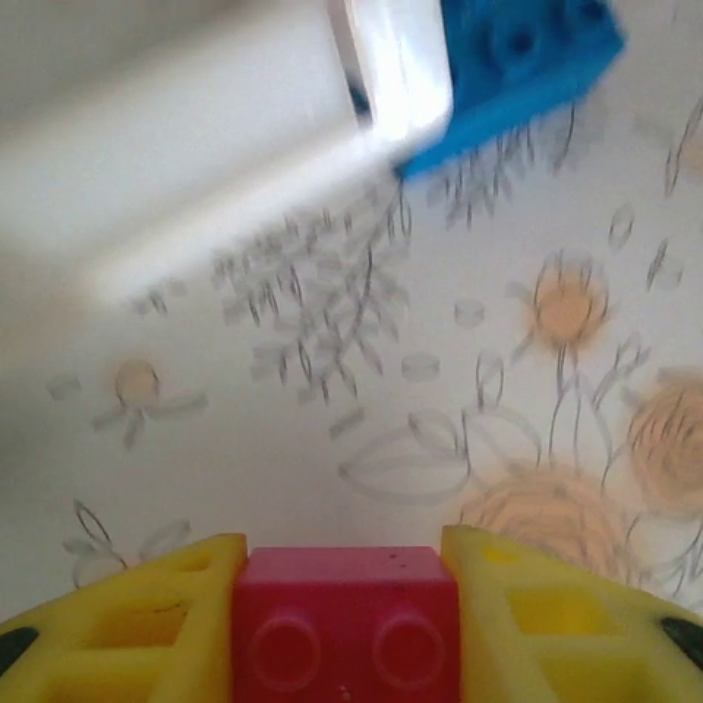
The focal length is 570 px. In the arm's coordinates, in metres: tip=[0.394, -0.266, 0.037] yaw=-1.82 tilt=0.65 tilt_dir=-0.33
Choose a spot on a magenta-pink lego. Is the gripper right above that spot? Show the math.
Magenta-pink lego: pixel (346, 633)
Where the gripper would land: (346, 561)
Gap right in the image ≈ -0.001 m
Gap up in the image ≈ -0.007 m
Image right, in the arm's axes = (cos(yaw), sin(yaw)) = (cos(-1.82), sin(-1.82)) = (-0.247, -0.969)
Image up, in the arm's axes = (-sin(yaw), cos(yaw)) = (0.969, -0.247)
Move = gap right * image right + gap up * image up = -0.001 * (-0.247, -0.969) + (-0.007) * (0.969, -0.247) = (-0.007, 0.003) m
Target = tip + move = (0.394, -0.266) + (-0.007, 0.003) = (0.387, -0.263) m
Length of the move = sqrt((-0.007)^2 + 0.003^2) = 0.008 m
Lined up (within 0.02 m)? 0.008 < 0.02, so yes
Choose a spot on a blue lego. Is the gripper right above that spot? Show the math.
Blue lego: pixel (514, 68)
Where the gripper would land: (346, 561)
Gap right in the image ≈ 0.033 m
Gap up in the image ≈ 0.087 m
Image right, in the arm's axes = (cos(yaw), sin(yaw)) = (cos(-1.82), sin(-1.82)) = (-0.247, -0.969)
Image up, in the arm's axes = (-sin(yaw), cos(yaw)) = (0.969, -0.247)
Move = gap right * image right + gap up * image up = 0.033 * (-0.247, -0.969) + 0.087 * (0.969, -0.247) = (0.076, -0.053) m
Target = tip + move = (0.394, -0.266) + (0.076, -0.053) = (0.470, -0.319) m
Length of the move = sqrt(0.076^2 + (-0.053)^2) = 0.093 m
Lined up (within 0.02 m)? 0.093 >= 0.02, so no
